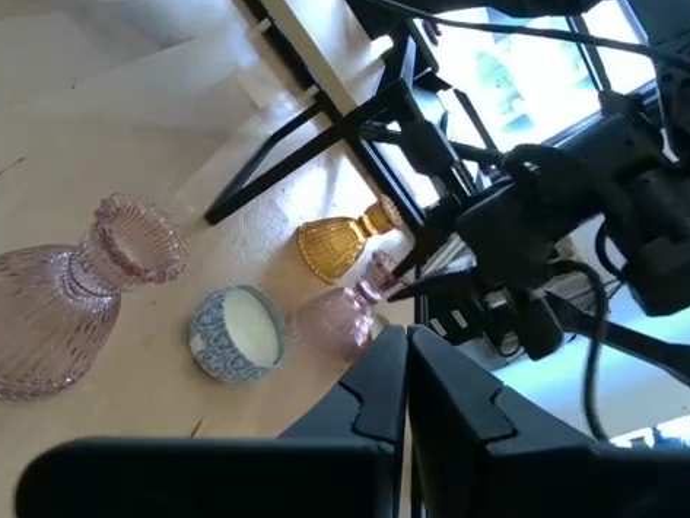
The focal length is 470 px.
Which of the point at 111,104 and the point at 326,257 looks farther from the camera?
the point at 326,257

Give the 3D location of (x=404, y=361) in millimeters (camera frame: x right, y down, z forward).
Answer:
(11, 18, 85)

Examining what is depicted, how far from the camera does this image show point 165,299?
29.6 centimetres

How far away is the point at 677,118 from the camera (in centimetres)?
26.7

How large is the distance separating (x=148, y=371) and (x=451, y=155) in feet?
0.763

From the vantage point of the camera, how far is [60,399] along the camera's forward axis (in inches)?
8.59

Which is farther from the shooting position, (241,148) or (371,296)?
(241,148)

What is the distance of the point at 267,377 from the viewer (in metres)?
0.341

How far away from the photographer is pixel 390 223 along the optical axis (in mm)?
463

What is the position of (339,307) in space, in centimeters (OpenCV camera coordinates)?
(-0.5, 4.2, 40.9)

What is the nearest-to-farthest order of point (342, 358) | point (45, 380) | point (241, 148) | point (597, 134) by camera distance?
point (45, 380) → point (597, 134) → point (342, 358) → point (241, 148)

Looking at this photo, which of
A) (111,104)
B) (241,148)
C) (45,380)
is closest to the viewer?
(45,380)

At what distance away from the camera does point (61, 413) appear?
21.6 cm

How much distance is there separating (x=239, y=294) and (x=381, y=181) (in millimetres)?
516

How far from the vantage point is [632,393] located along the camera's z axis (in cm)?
250.8

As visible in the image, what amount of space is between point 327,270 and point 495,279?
0.205 m

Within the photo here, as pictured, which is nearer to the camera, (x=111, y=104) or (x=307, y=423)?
(x=307, y=423)

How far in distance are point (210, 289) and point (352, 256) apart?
17.8 cm

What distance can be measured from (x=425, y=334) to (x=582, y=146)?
0.860ft

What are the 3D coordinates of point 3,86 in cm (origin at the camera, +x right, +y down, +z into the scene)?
(-19.2, -9.7, 27.0)

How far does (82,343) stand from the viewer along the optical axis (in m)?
0.214

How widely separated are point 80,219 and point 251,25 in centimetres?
46.0

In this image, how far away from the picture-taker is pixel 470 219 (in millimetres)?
304
